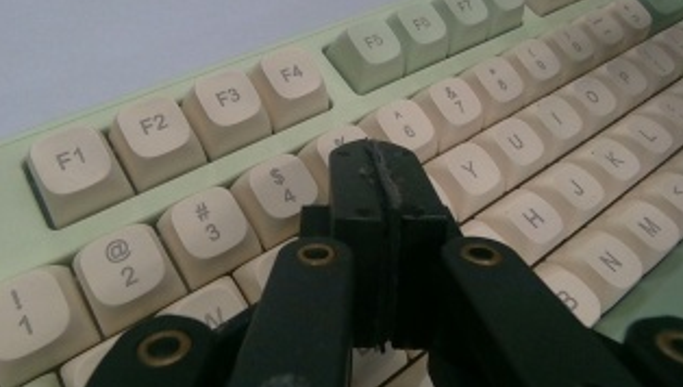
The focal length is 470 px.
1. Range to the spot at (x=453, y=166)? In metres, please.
Its depth is about 0.125 m.
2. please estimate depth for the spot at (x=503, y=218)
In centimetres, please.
12.1 cm from the camera.
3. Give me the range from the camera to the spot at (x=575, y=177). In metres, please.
About 0.133 m from the camera.
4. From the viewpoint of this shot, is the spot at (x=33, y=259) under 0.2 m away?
yes
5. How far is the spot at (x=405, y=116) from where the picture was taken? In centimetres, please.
I'd say 12.6 cm.
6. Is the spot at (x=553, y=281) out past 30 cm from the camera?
no
